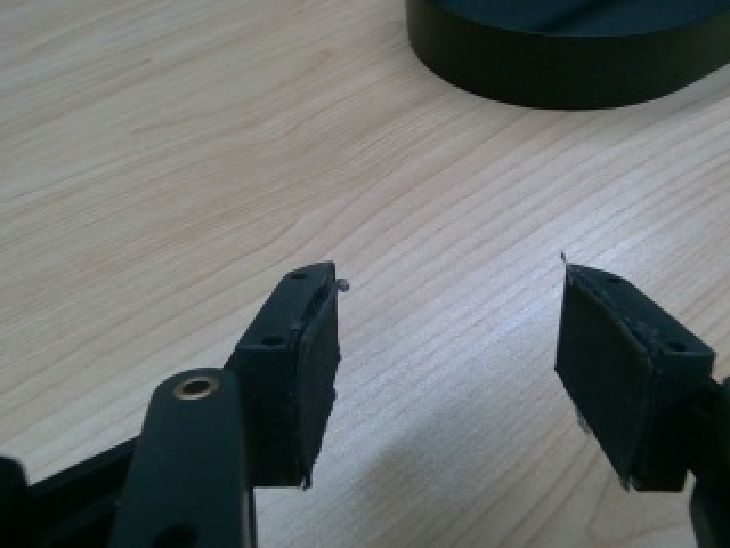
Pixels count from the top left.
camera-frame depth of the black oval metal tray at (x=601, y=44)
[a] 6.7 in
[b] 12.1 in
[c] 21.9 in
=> [a] 6.7 in
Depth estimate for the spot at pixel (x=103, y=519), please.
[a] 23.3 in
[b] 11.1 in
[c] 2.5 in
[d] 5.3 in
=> [c] 2.5 in
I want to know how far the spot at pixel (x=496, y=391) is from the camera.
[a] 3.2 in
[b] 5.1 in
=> [b] 5.1 in
